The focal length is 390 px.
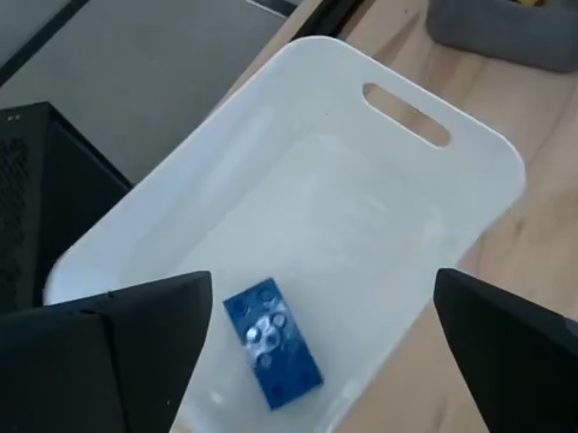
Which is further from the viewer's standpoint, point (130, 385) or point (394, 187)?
point (394, 187)

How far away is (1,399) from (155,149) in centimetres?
145.2

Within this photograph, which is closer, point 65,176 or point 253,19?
point 65,176

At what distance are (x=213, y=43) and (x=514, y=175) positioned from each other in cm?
156.1

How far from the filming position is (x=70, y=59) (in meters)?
1.573

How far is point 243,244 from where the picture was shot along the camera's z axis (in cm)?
25.2

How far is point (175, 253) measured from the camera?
23.1 cm

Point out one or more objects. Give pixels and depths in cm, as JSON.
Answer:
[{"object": "blue block", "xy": [273, 343], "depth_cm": 21.7}, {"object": "white bin", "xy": [477, 132], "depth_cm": 18.6}]

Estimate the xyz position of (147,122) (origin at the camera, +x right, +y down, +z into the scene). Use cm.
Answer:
(-52.3, -34.9, 143.8)

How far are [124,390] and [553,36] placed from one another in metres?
0.330

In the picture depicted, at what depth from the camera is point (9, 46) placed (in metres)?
1.626

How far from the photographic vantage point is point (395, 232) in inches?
9.76

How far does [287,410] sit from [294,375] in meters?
0.024

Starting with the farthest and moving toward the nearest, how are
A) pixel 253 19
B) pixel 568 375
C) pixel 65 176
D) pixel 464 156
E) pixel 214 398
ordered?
pixel 253 19
pixel 65 176
pixel 214 398
pixel 464 156
pixel 568 375

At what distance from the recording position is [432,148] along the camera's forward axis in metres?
0.214

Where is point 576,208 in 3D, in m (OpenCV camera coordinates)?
(0.184, -0.005, 0.248)

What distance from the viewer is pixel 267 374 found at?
211 millimetres

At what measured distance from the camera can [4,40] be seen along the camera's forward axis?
5.384 feet
